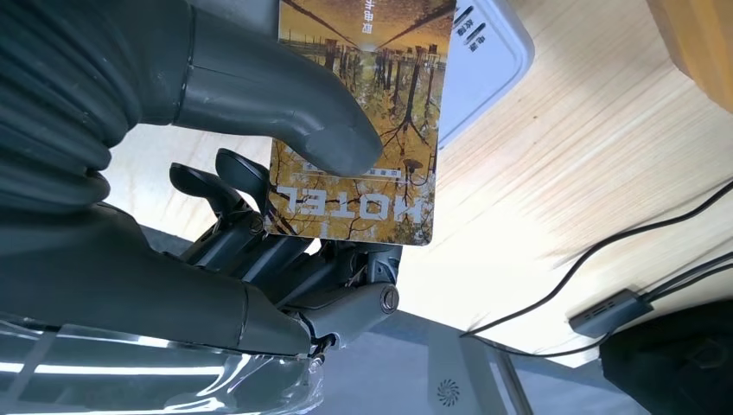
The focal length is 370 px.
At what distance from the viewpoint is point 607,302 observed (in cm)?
38.0

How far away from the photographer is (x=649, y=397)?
1.413 feet

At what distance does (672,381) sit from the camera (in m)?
0.404

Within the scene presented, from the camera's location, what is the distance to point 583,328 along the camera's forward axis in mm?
397

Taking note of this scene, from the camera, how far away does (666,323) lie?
0.423m

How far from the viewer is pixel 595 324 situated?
392 mm
